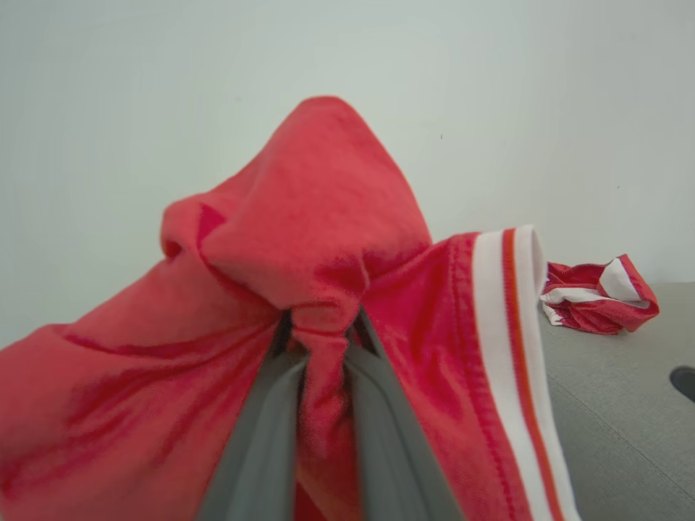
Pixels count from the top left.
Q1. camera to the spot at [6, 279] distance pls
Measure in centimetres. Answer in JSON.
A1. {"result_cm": 46.3}

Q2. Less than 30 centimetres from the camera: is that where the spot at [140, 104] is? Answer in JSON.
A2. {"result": false}

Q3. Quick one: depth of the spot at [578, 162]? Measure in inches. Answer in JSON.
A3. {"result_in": 32.6}

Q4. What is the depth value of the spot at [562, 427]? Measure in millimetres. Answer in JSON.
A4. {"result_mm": 471}

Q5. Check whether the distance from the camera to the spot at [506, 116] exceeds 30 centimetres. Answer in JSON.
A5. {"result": true}

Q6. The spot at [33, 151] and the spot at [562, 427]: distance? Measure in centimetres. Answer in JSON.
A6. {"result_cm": 78.4}

